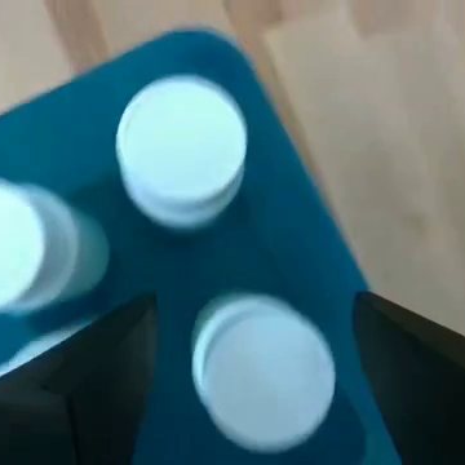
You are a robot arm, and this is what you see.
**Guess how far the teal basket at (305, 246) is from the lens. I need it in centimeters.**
The range from the camera to the teal basket at (305, 246) is 18.6 centimeters.

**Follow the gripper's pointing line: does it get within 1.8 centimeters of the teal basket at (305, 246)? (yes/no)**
no

